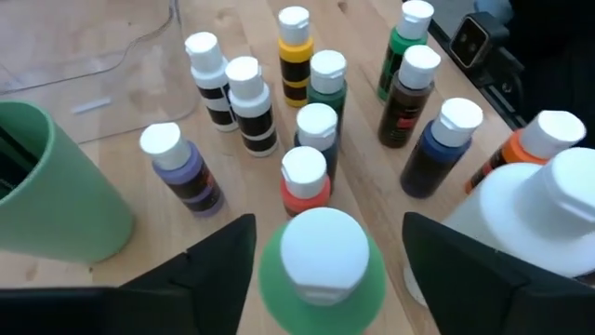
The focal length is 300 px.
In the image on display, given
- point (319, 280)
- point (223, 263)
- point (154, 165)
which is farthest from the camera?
point (154, 165)

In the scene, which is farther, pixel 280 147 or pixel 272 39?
pixel 272 39

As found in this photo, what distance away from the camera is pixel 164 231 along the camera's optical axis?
10.72 inches

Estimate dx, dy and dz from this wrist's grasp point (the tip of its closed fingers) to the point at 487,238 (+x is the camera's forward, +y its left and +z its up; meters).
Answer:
(0.019, -0.071, -0.010)

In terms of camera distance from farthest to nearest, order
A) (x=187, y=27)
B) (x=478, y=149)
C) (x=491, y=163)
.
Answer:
(x=187, y=27), (x=478, y=149), (x=491, y=163)

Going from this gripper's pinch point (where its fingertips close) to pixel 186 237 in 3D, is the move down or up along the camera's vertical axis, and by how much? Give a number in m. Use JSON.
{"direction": "down", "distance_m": 0.041}

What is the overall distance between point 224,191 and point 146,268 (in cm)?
9.3

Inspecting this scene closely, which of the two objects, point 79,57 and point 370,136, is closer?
point 370,136

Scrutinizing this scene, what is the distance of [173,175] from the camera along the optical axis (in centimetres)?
21.2

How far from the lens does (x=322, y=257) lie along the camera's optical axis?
4.04 inches

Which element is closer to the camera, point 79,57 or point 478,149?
point 478,149

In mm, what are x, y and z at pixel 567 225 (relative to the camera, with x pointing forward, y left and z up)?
(105, -94, -19)

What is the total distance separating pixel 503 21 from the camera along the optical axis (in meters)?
0.693

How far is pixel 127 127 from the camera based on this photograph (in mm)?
331

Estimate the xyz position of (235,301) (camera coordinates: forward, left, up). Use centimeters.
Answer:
(8.4, 1.8, -3.7)

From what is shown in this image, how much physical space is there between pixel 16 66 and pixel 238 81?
0.373 metres

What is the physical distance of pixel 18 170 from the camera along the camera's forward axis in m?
0.205

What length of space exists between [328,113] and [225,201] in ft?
0.455

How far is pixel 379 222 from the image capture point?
10.65 inches

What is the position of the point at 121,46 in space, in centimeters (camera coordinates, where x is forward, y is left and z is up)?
(40.6, 24.3, 16.9)

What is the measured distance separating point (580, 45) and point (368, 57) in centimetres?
46.9

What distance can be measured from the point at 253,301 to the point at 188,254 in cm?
19.4

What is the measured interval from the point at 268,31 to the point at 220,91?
181 mm

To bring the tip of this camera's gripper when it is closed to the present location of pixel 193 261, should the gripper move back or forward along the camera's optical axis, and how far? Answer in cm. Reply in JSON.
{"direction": "back", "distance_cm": 4.0}

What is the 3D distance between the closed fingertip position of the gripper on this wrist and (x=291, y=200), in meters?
0.090

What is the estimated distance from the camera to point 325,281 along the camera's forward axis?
0.099 meters

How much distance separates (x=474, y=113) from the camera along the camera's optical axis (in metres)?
0.197
